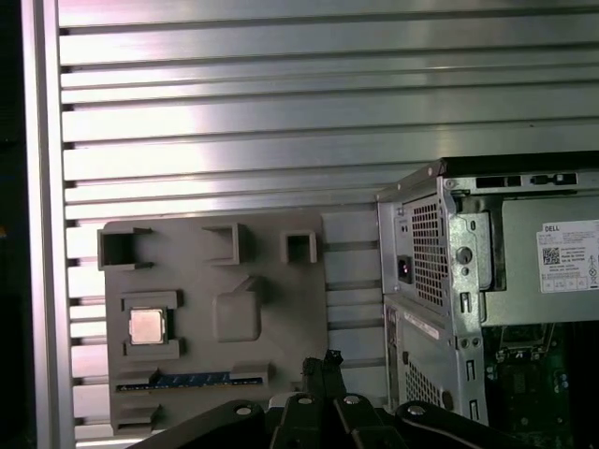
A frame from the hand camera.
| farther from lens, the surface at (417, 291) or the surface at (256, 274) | The surface at (256, 274). |
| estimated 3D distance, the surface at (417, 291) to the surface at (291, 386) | 0.16 m. |
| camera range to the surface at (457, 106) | 0.39 m. |
